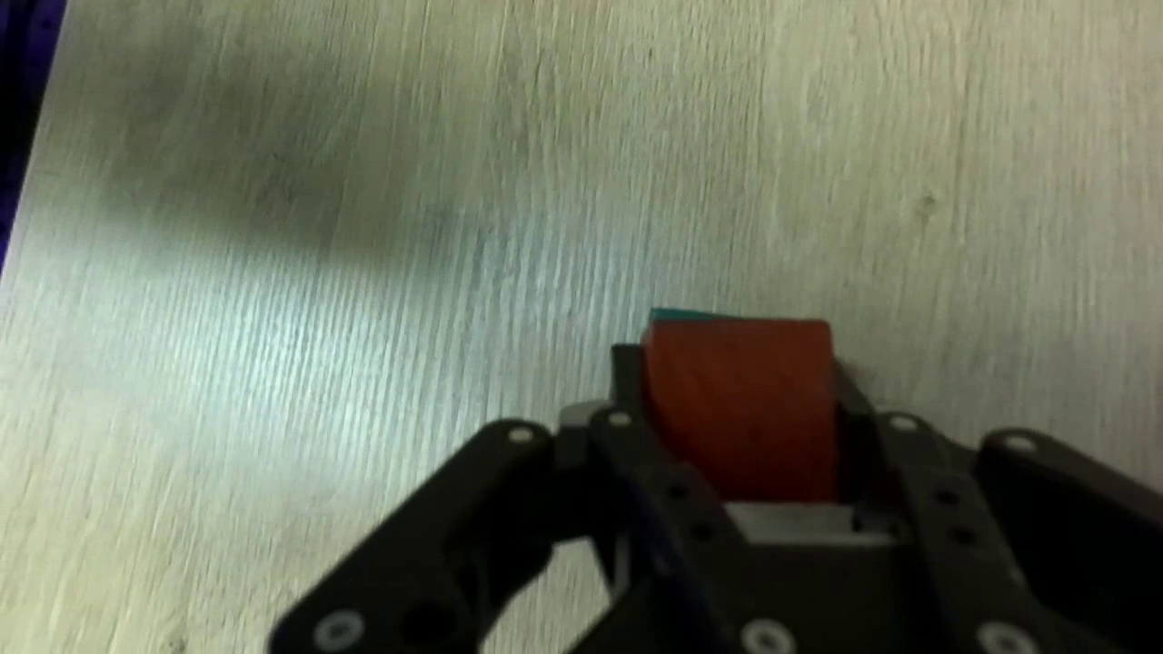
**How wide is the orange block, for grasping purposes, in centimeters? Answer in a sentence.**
To fit around the orange block, the fingers should spread 3.9 cm.

